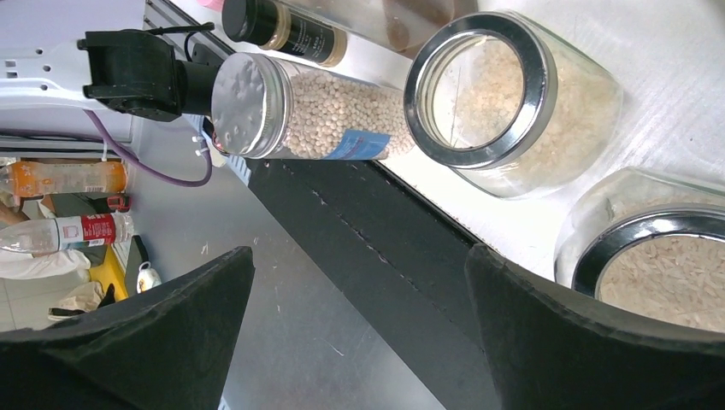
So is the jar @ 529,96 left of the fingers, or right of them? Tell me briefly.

The lateral correction needed for the jar @ 529,96 is to the right.

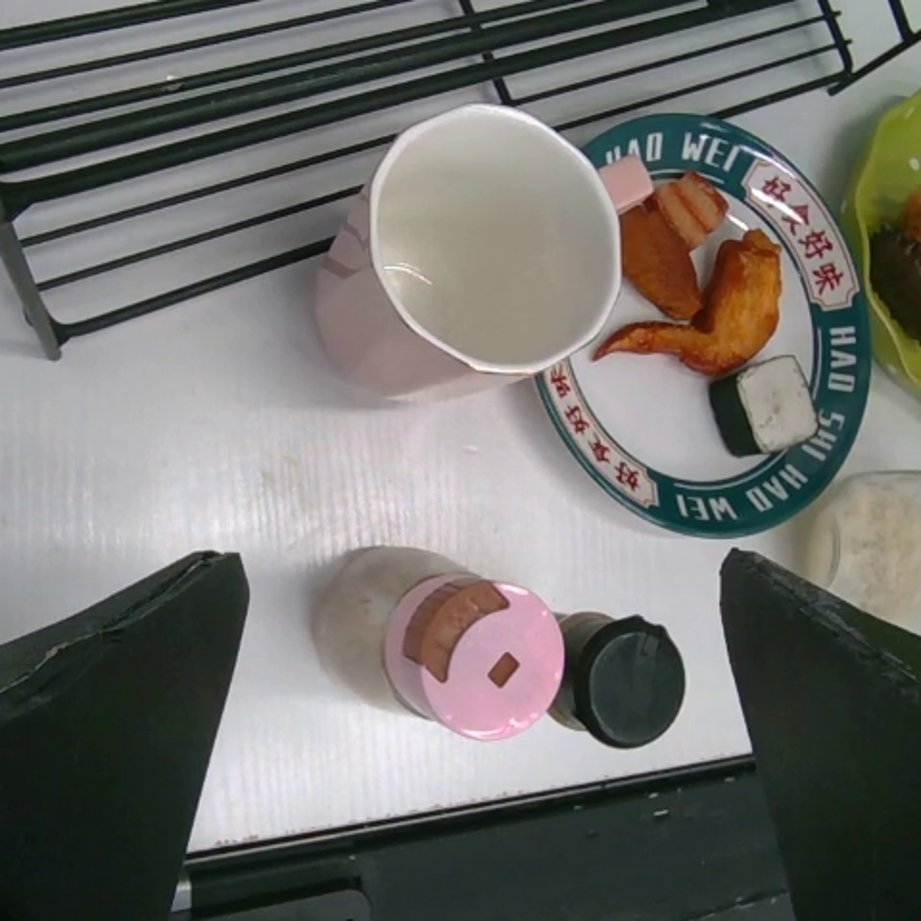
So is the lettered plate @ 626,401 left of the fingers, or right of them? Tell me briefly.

The lateral correction needed for the lettered plate @ 626,401 is to the right.

